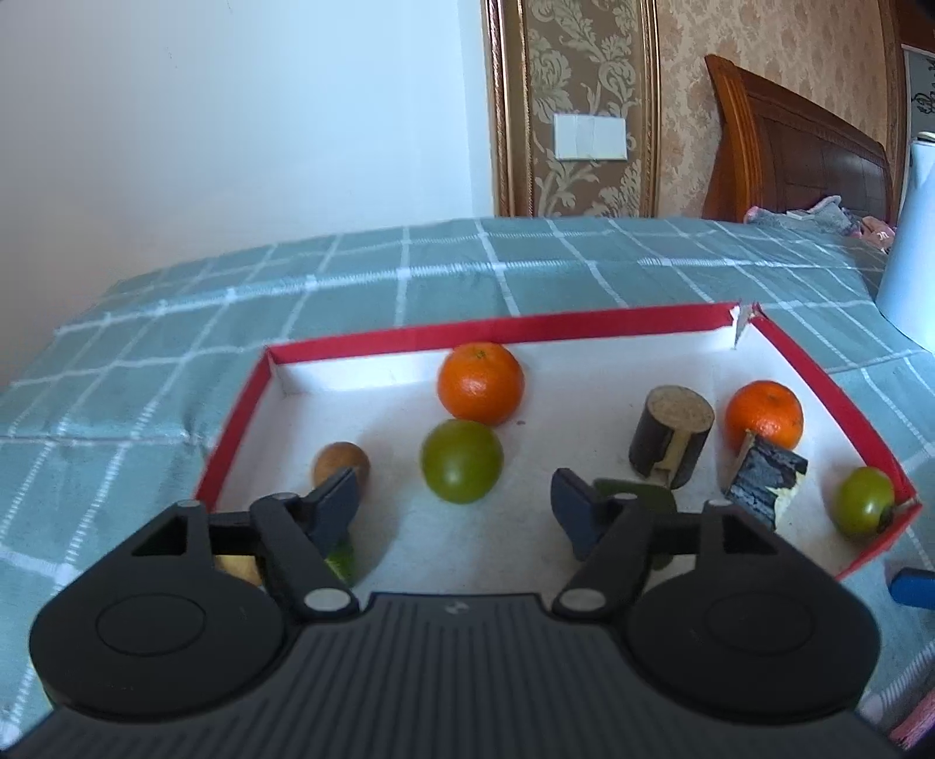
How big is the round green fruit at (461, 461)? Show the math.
Real size ≈ 3.4 cm
Endpoints: (461, 420), (461, 503)
Size in the image = 503 - 420 = 83 px
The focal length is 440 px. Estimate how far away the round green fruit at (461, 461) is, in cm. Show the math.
Depth = focal length × real size / size in the image = 440 × 3.4 / 83 = 18.0 cm
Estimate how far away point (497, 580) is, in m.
0.149
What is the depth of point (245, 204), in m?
0.660
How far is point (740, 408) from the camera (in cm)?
18.0
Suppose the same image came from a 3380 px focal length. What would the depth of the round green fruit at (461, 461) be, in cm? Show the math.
Depth = focal length × real size / size in the image = 3380 × 3.4 / 83 = 138.5 cm
